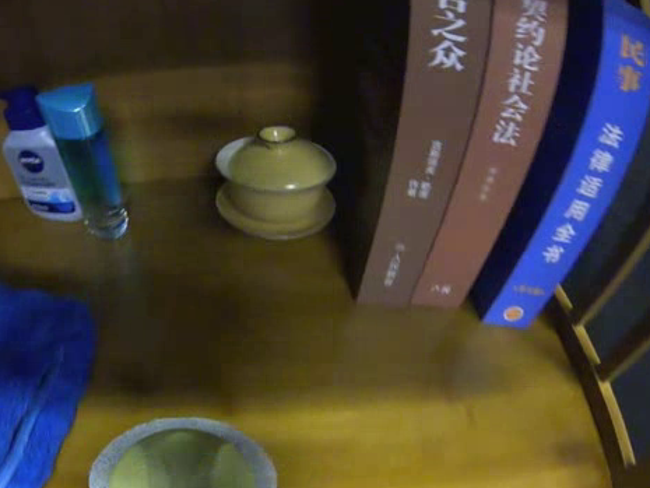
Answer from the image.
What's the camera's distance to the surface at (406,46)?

18.5 centimeters from the camera.

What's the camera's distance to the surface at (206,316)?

27.5 centimeters from the camera.

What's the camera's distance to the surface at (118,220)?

32.1 centimeters from the camera.

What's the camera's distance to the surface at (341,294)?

30.6 centimeters from the camera.

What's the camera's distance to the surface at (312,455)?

21.1 centimeters from the camera.

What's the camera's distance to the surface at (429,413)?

24.2 centimeters from the camera.

